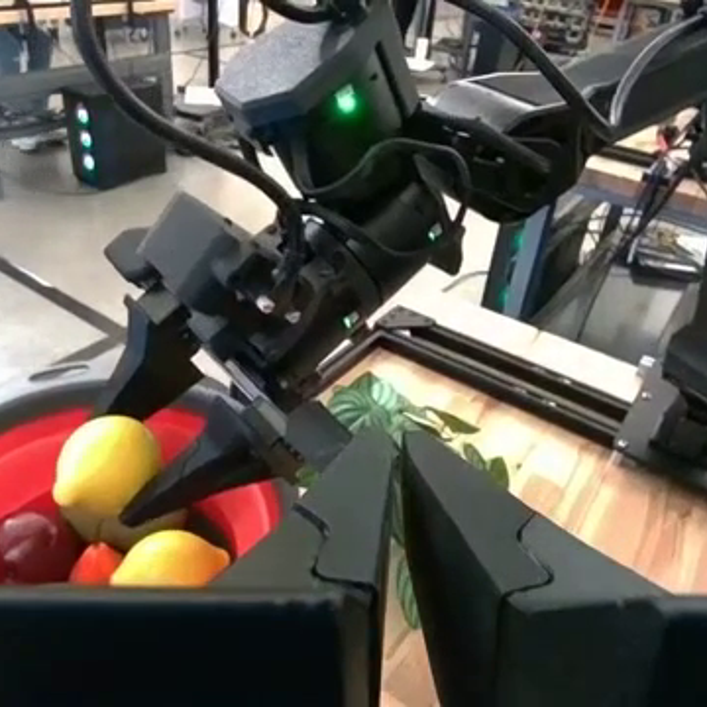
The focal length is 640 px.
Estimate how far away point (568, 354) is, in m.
0.826
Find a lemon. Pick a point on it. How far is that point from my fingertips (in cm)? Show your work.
Where the fingertips would meet: pixel (396, 470), depth ~ 11.0 cm
Lemon: pixel (108, 454), depth ~ 29.6 cm
Ahead = object depth - fingertip depth = 29.6 - 11.0 = 18.6 cm
Right of the fingertips ~ -11.7 cm
Down from the fingertips ~ 2.6 cm
Total distance = sqrt(ahead**2 + right**2 + down**2) = sqrt(18.6**2 + (-11.7)**2 + 2.6**2) = 22.1 cm
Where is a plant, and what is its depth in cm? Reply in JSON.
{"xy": [366, 403], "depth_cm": 50.1}
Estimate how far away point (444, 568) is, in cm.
7.9
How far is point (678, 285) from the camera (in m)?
2.531
